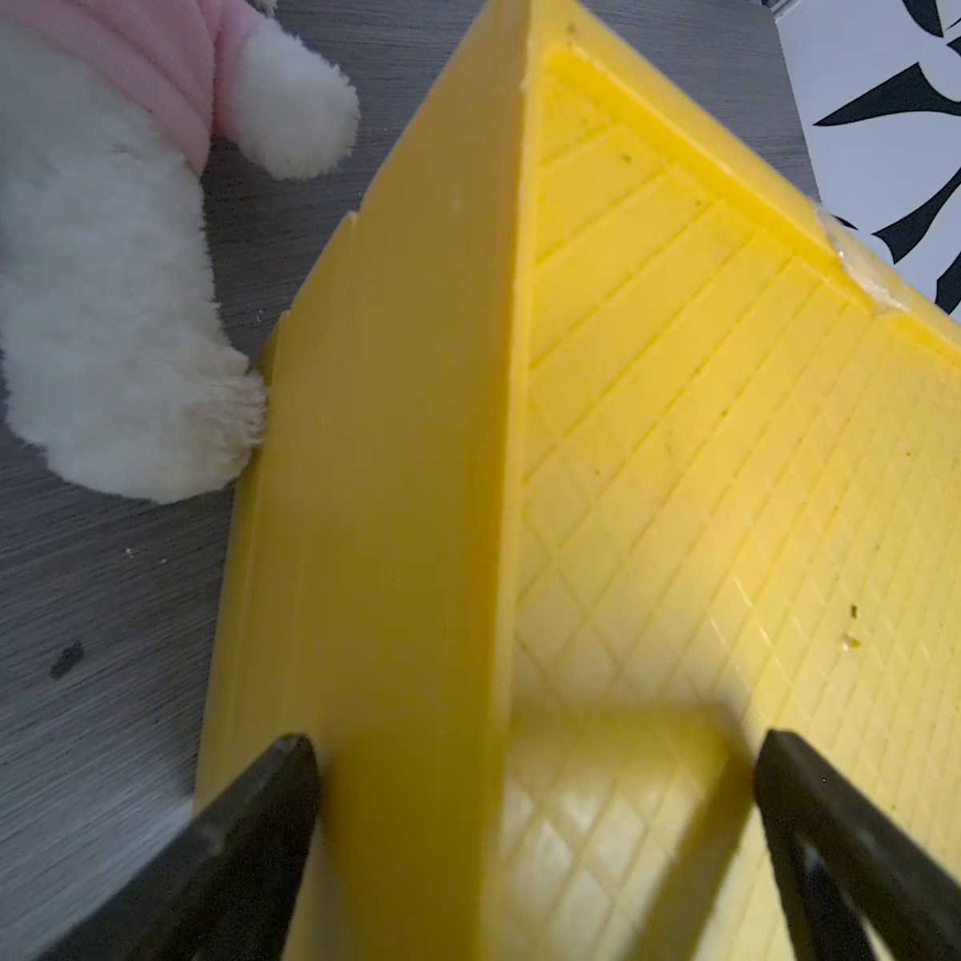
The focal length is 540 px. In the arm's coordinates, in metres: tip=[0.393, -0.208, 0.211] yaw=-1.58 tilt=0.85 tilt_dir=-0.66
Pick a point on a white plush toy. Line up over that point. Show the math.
White plush toy: pixel (45, 114)
Where the gripper would land: (527, 765)
Gap right in the image ≈ -0.096 m
Gap up in the image ≈ 0.158 m
Image right, in the arm's axes = (cos(yaw), sin(yaw)) = (cos(-1.58), sin(-1.58)) = (-0.009, -1.000)
Image up, in the arm's axes = (-sin(yaw), cos(yaw)) = (1.000, -0.009)
Move = gap right × image right + gap up × image up = -0.096 × (-0.009, -1.000) + 0.158 × (1.000, -0.009) = (0.159, 0.095) m
Goal = tip + move = (0.393, -0.208) + (0.159, 0.095) = (0.552, -0.113) m
Distance to move = √(0.159² + 0.095²) = 0.185 m
Lined up to begin with (within 0.02 m)? 0.185 ≥ 0.02, so no
